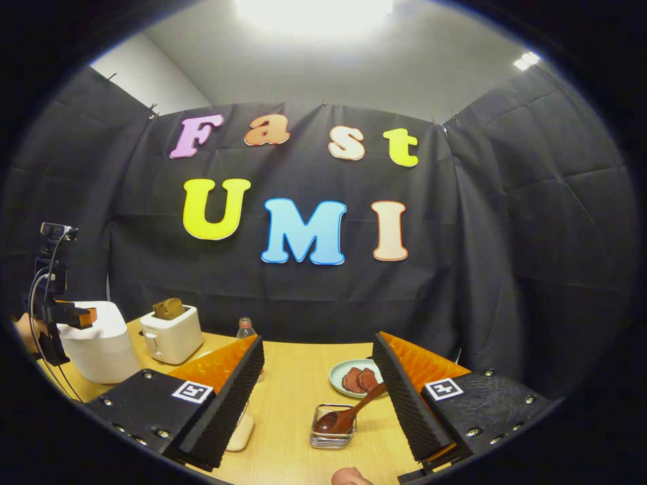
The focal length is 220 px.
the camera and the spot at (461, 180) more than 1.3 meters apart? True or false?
false

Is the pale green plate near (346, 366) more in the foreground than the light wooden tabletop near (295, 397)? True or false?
false

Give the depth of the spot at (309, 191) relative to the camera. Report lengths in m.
0.929

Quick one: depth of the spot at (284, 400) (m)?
0.391

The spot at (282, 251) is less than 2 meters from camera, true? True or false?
true

